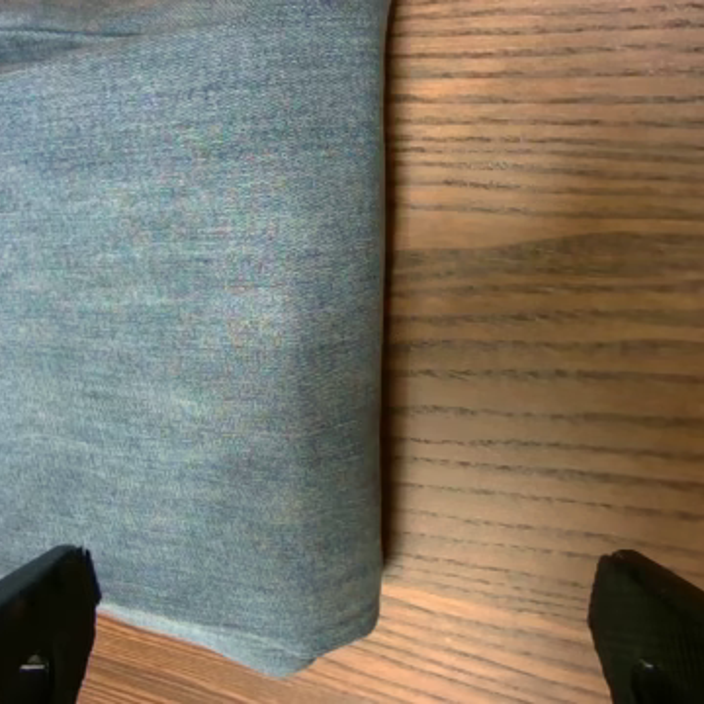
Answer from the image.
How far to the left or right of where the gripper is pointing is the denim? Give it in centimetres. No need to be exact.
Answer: left 8
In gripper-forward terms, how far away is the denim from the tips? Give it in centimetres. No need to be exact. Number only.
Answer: 11
